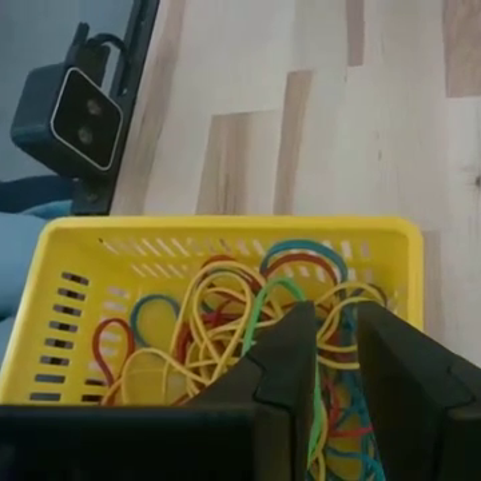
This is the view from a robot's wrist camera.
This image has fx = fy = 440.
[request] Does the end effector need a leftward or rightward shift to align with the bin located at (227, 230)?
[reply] Left.
